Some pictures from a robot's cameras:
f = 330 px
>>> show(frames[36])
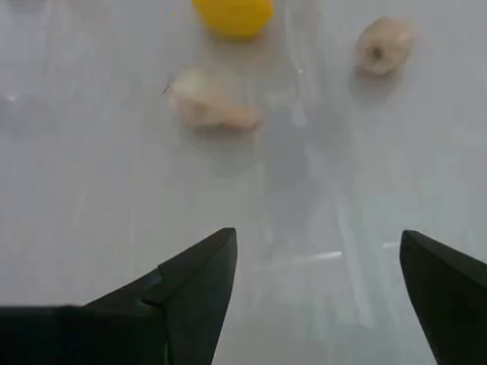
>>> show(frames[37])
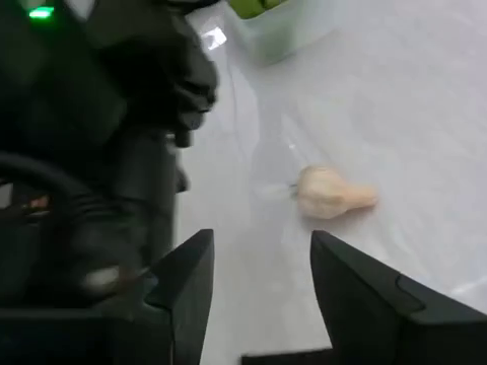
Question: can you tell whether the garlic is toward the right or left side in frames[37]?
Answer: right

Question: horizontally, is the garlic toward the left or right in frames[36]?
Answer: right

